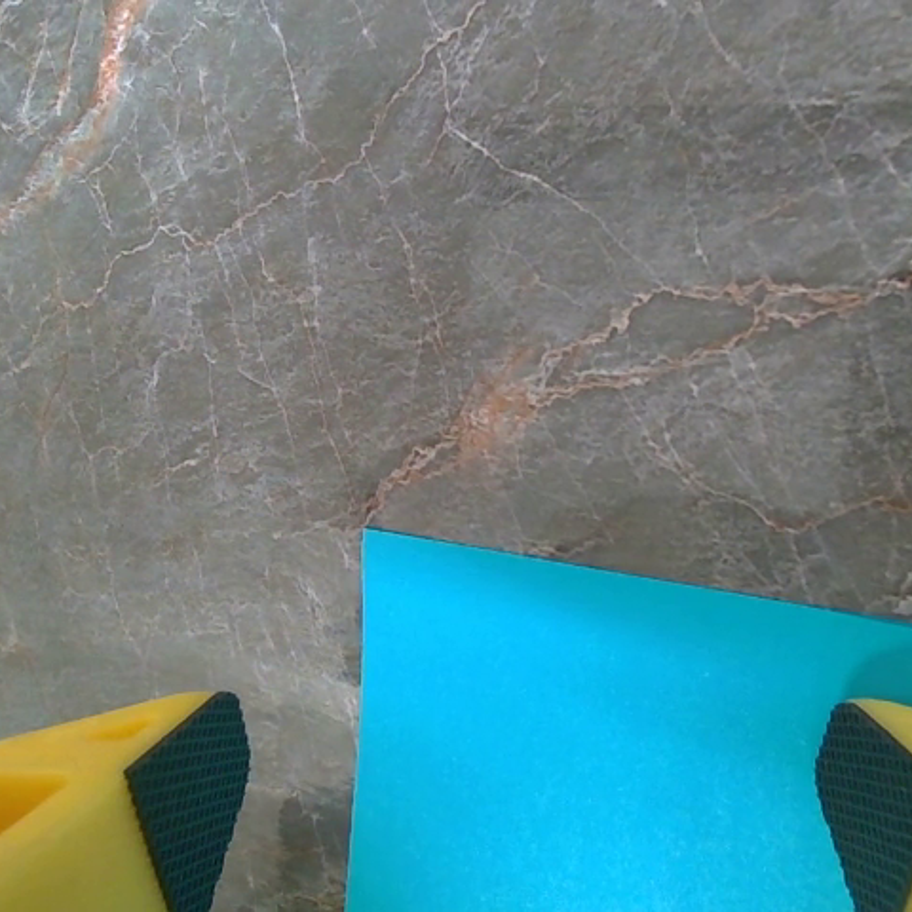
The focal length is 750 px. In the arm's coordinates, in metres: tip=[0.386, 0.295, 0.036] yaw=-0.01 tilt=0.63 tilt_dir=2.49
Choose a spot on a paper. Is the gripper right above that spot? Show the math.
Paper: pixel (588, 740)
Where the gripper would land: (597, 680)
Error right in the picture ≈ -0.002 m
Error up in the picture ≈ -0.009 m
Picture right, in the arm's axes = (cos(yaw), sin(yaw)) = (cos(-0.01), sin(-0.01)) = (1.000, -0.010)
Picture up, in the arm's axes = (-sin(yaw), cos(yaw)) = (0.010, 1.000)
Move = error right × picture right + error up × picture up = -0.002 × (1.000, -0.010) + (-0.009) × (0.010, 1.000) = (-0.002, -0.009) m
Target = tip + move = (0.386, 0.295) + (-0.002, -0.009) = (0.384, 0.286) m
Length of the move = √((-0.002)² + (-0.009)²) = 0.009 m
Lined up (within 0.02 m)? 0.009 < 0.02, so yes
